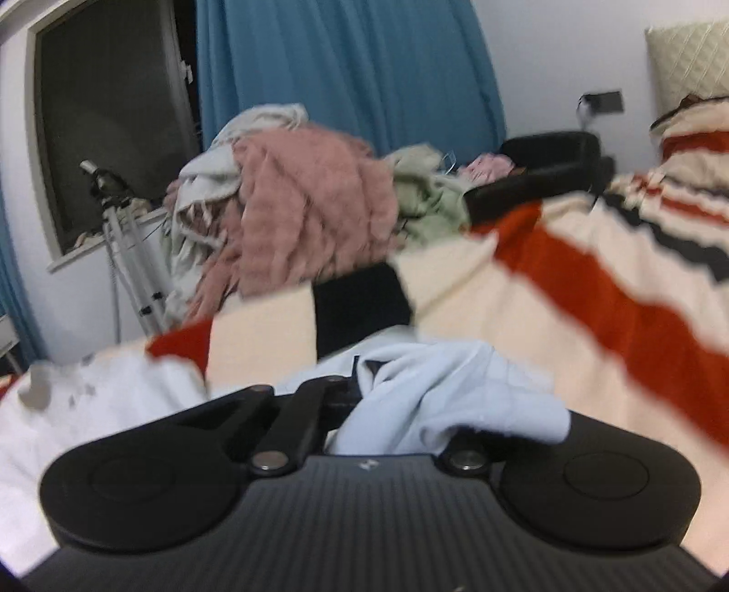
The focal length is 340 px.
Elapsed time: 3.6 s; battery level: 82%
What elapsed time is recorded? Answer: The recorded elapsed time is 3.6 s.
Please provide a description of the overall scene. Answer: The photograph shows a room in which a black gripper holds a light-coloured cloth above a bed with a striped covering. A heap of pink, grey and green fabrics lies in the background, near a dark seat and a tripod-like stand. Blue curtains hang beside a window along the pale wall.
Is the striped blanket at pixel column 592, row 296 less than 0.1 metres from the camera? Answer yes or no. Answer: no
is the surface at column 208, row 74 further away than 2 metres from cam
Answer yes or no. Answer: no
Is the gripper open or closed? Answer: Closed on a cloth.
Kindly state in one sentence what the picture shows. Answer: The picture shows a black gripper grasping a pale cloth in a room with a striped bed covering, a pile of fabrics and blue curtains.
